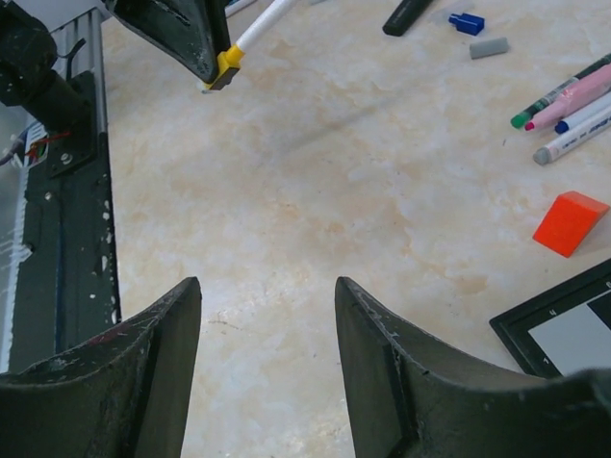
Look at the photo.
**How far does the metal rail sit to either side of the jaws?**
Left by 25.5 cm.

**How far does the yellow cap at pixel (227,65) sit to either side of the jaws?**
Left by 2.8 cm.

**How far does the loose blue cap at pixel (465,23) sit to either side of the jaws?**
Right by 18.4 cm.

**With 10 cm more along my pointing direction, would I still be short of the yellow cap at pixel (227,65)?**
Yes.

**In the direction the gripper is pointing, how far off is the metal rail?**
About 28.0 cm.

**Along the gripper's forward direction, how far do the fingertips have left to the loose blue cap at pixel (465,23)?**
About 32.8 cm.

